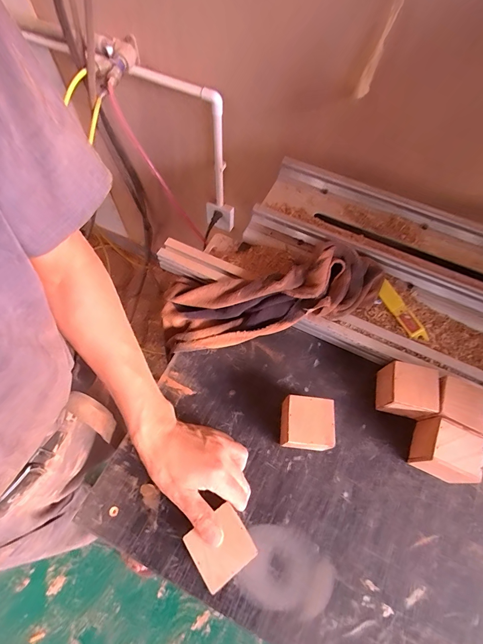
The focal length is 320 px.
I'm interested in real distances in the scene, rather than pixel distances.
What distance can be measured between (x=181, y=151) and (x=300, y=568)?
3.149ft

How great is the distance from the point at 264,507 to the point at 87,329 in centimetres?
31.6

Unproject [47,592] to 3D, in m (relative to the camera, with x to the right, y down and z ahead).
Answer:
(-0.605, 0.844, 0.982)

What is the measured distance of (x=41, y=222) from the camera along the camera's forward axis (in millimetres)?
277

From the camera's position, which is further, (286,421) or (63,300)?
(286,421)

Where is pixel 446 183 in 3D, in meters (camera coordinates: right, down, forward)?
(0.428, -0.288, 0.659)

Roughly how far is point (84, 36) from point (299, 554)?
0.932 metres

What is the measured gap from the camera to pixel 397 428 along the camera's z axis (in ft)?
1.529

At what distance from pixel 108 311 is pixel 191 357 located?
0.569ft

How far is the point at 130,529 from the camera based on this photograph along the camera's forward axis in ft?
1.299

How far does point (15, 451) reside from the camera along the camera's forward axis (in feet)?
0.915

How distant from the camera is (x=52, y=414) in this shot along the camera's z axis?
306mm

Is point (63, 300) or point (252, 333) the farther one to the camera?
point (252, 333)

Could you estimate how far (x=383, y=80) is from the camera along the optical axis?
49.0cm

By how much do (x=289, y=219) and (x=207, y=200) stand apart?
0.488 meters

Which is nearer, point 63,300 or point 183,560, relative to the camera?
point 63,300

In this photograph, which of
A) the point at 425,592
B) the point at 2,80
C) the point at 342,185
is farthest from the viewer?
the point at 342,185

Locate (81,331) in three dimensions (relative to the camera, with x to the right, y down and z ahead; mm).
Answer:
(-177, 11, 350)

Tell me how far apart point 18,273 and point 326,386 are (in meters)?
0.410

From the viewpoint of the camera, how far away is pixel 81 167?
0.909 ft

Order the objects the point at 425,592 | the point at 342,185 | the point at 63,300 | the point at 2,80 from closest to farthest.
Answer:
the point at 2,80, the point at 63,300, the point at 425,592, the point at 342,185

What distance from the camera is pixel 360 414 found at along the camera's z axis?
1.550ft

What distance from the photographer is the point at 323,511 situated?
1.358 feet
